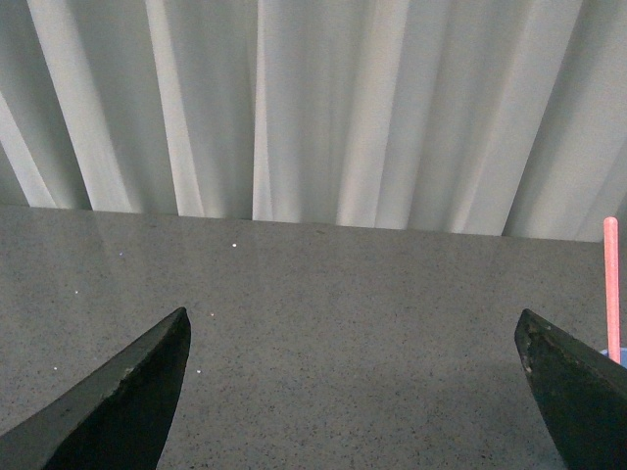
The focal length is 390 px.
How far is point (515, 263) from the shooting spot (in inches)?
24.12

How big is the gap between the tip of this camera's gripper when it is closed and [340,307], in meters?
0.41

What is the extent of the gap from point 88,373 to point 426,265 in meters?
0.46

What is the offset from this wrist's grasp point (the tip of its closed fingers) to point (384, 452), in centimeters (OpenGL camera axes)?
(5.4, -16.5, -23.9)

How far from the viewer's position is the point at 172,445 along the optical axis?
0.34 metres

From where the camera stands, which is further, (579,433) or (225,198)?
(225,198)

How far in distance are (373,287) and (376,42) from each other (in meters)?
0.33

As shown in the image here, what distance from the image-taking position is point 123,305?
1.635ft

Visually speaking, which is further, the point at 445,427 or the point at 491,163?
the point at 491,163

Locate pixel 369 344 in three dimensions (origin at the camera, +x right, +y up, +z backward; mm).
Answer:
(66, -120, -454)

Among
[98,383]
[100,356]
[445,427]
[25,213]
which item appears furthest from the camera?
[25,213]

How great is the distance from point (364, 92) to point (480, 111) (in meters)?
0.17

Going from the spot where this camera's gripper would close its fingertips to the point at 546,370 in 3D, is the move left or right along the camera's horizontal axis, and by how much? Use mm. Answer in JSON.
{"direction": "right", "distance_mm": 43}

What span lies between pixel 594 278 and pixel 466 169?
9.84 inches

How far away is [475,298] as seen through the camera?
1.749 feet

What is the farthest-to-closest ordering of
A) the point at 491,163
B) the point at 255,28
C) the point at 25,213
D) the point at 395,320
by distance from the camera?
1. the point at 25,213
2. the point at 491,163
3. the point at 255,28
4. the point at 395,320

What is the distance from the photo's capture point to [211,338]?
0.45 metres

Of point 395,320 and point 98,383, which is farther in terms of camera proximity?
point 395,320

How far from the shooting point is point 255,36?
1.772 ft

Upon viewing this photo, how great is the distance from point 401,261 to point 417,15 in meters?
0.34

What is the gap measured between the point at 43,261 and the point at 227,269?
0.906 feet

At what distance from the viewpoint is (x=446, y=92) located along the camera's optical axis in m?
0.57

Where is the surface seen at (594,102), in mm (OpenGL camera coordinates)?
(395, 195, -544)

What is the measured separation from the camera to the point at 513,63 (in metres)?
0.51

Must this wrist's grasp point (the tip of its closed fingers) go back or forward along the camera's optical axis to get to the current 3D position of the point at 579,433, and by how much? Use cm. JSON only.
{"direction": "back", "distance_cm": 2.3}

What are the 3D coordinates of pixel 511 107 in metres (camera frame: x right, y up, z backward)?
(0.279, 0.188, -0.545)

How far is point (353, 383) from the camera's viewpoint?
40.5 cm
